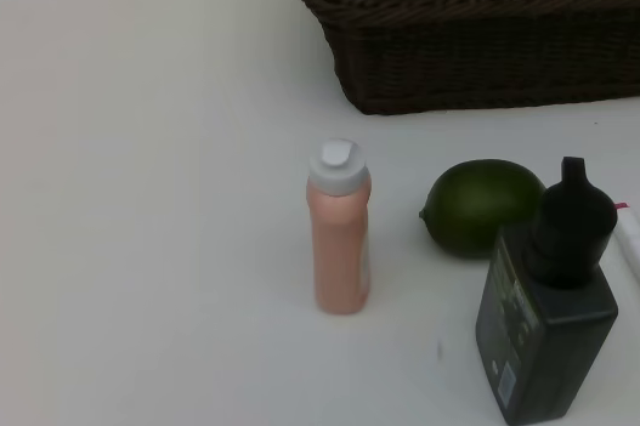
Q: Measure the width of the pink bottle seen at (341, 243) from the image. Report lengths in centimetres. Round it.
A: 3 cm
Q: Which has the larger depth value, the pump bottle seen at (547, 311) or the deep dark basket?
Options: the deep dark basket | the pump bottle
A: the deep dark basket
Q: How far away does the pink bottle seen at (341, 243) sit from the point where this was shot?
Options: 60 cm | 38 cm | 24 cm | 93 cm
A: 38 cm
